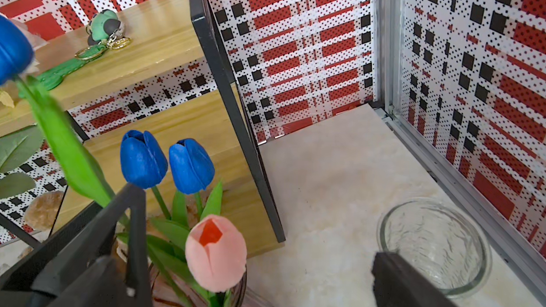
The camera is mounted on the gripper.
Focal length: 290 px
the blue bloom at (194, 170) fingertip range: 145 millimeters
the pink tulip fingertip range: 60 millimeters
the green keychain fingertip range: 304 millimeters
